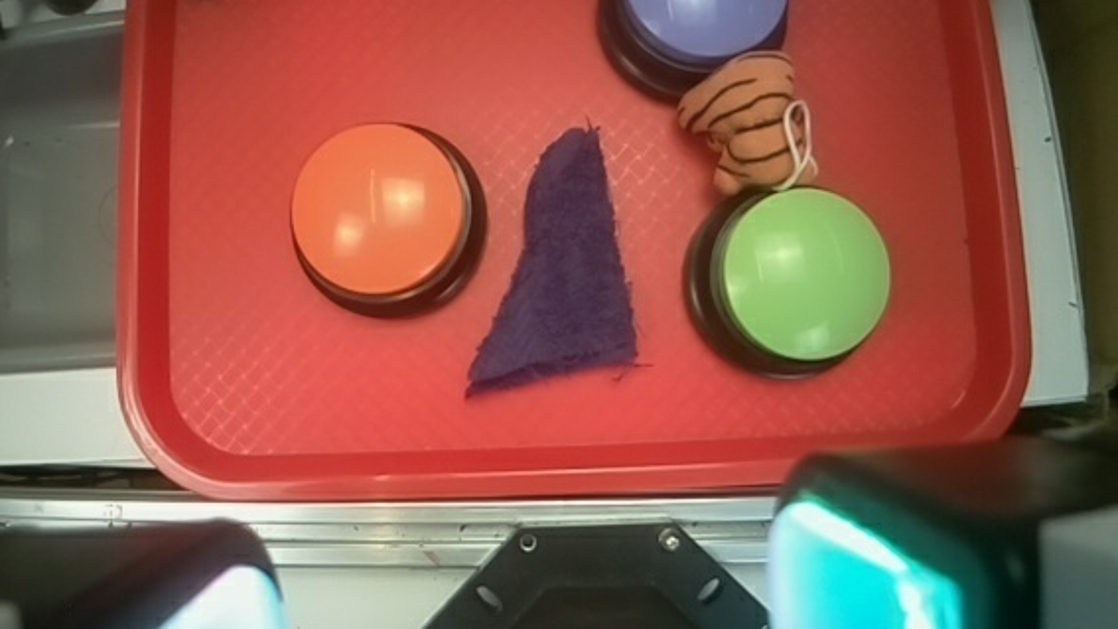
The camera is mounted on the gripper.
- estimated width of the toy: 4 centimeters
